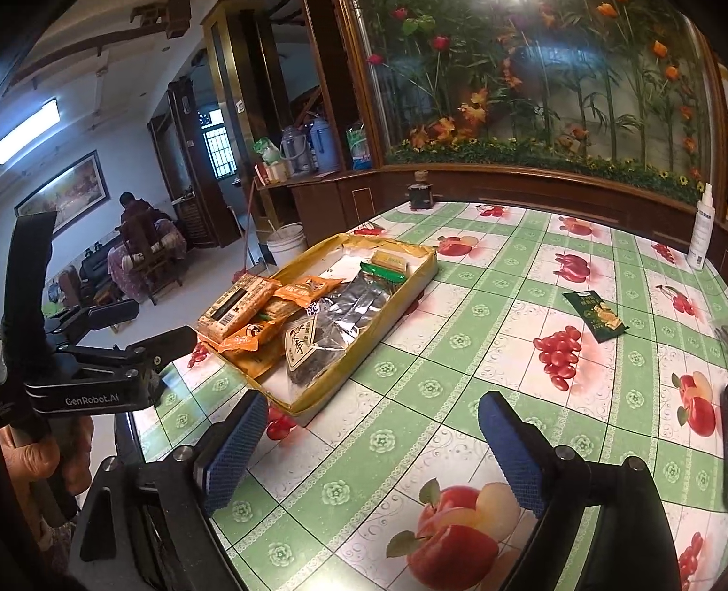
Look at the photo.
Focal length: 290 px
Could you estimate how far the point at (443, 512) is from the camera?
about 15.2 centimeters

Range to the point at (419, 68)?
about 107.2 centimeters

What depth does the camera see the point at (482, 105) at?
about 100.2 centimeters

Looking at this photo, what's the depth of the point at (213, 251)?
about 350.4 centimeters

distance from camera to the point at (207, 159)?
about 306.8 centimeters

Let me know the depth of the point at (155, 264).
about 260.4 centimeters

